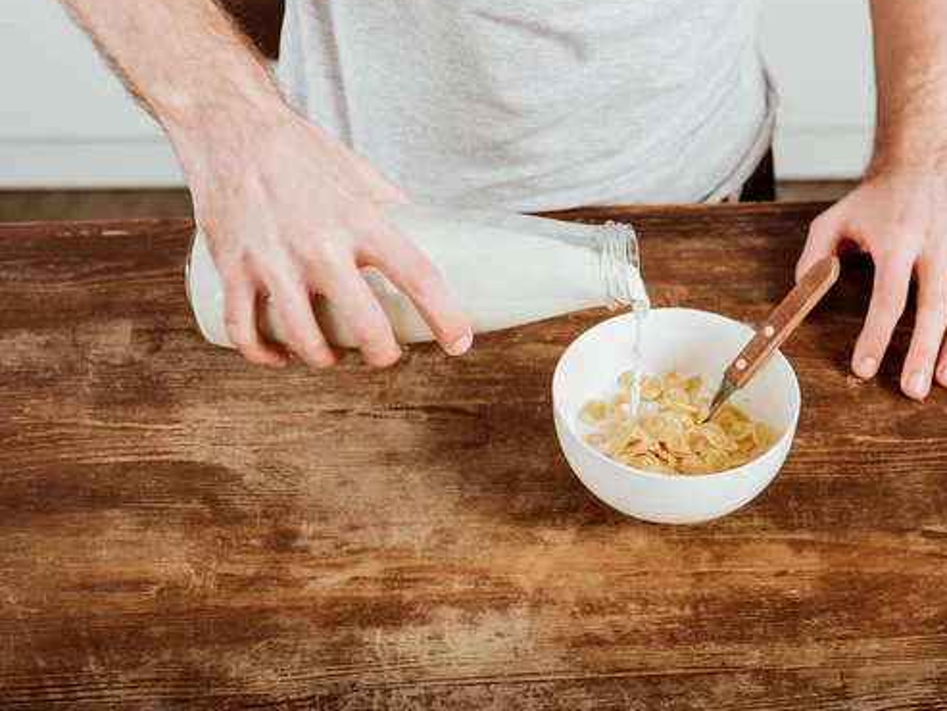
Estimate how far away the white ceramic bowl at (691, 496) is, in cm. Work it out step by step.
Endpoints: (552, 411), (800, 411)
True span ≈ 18.2 cm
Span in the image = 800 − 552 = 248 px
Focal length ≈ 1090 px
Depth = focal length × true span / span in the image = 1090 × 18.2 / 248 = 80.0 cm
